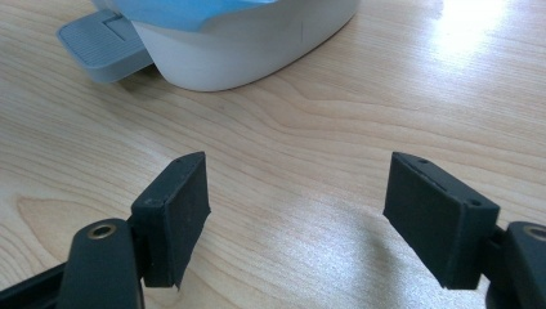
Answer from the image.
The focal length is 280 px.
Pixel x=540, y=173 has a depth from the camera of 0.13 metres.
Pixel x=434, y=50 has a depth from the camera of 0.18 metres.
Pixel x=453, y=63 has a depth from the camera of 0.17 metres.
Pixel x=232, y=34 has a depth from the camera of 0.14 metres.
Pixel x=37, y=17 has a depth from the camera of 0.25 metres.
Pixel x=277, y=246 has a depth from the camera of 0.12 metres.
